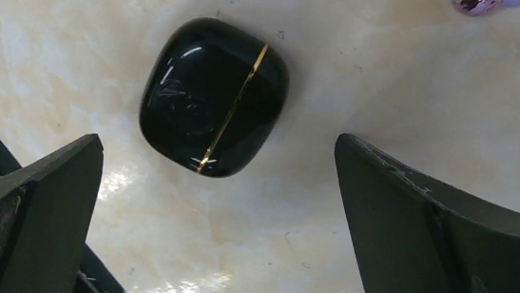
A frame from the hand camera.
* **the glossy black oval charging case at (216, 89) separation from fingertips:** 27 mm.
